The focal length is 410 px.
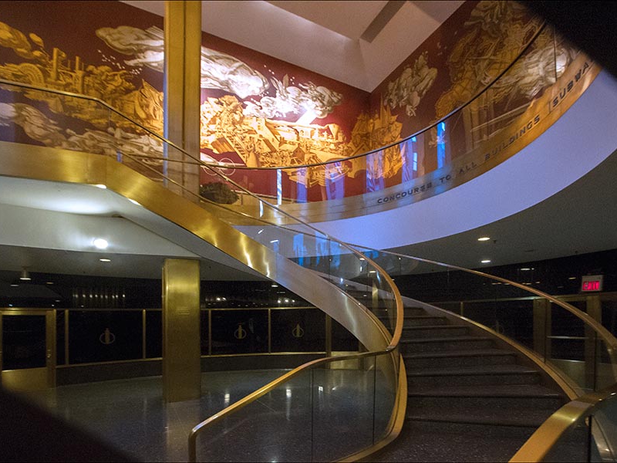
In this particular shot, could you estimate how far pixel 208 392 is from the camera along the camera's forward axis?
26.2ft

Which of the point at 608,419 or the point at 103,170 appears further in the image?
the point at 103,170

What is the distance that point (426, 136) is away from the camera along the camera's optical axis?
8.37 m

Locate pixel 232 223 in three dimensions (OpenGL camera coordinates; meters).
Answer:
(-1.28, 0.14, -6.98)

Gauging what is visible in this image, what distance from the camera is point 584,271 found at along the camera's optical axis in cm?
894

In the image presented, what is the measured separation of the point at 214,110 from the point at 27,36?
4559mm

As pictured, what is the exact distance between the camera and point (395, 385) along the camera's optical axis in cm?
430

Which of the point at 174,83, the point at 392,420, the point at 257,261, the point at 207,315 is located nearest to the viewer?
the point at 392,420

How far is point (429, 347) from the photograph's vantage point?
214 inches

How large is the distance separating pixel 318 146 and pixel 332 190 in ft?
13.2

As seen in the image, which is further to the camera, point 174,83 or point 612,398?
point 174,83

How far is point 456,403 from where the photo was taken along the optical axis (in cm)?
429

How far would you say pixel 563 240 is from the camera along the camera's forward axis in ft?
25.1

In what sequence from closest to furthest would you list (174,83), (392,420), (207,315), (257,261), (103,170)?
(392,420) → (103,170) → (257,261) → (174,83) → (207,315)

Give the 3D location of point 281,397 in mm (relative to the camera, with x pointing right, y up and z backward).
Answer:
(-211, -1319, -3282)

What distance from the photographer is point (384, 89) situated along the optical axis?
14074 mm

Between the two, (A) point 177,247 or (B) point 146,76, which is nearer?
(A) point 177,247

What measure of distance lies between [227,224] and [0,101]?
10.7ft

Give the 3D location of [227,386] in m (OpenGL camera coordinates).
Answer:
(-1.68, -3.22, -8.57)

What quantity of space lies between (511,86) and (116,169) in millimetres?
6102

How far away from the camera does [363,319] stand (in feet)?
19.9

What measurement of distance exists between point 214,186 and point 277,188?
286cm

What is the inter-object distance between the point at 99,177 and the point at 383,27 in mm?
9716
